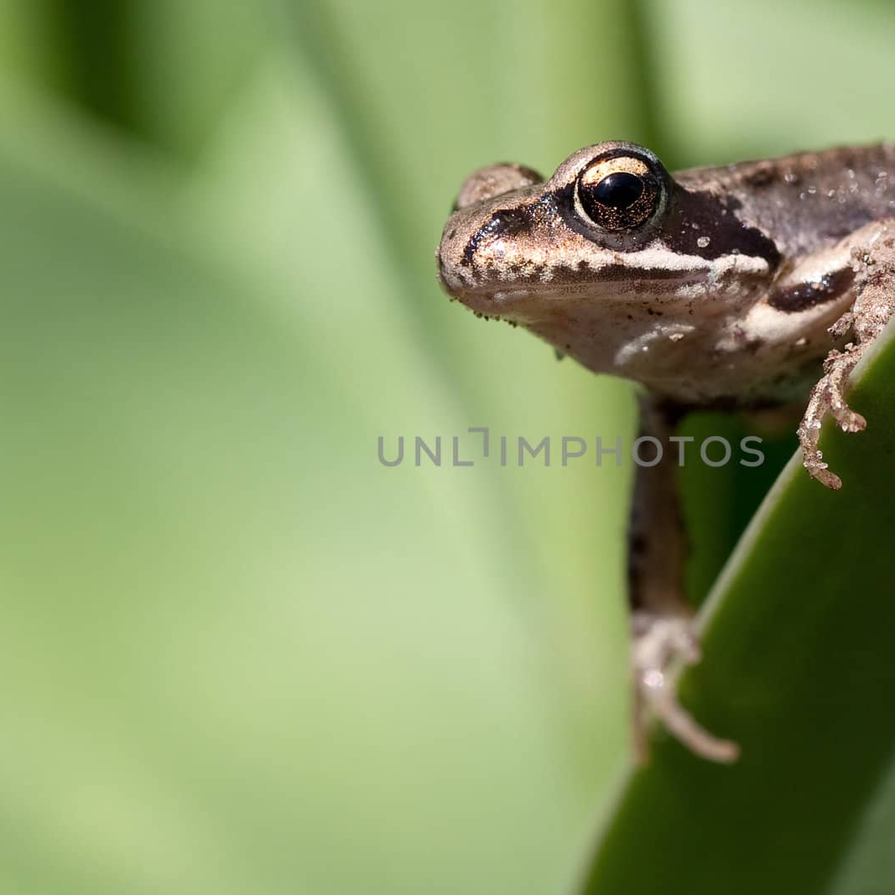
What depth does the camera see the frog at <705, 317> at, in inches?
around 3.1 in
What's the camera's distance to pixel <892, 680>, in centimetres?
around 6.7 cm
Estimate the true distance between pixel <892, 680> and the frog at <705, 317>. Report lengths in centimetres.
around 1.9 cm
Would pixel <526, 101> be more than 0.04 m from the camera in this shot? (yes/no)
yes
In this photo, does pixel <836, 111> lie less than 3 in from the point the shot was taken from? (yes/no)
no
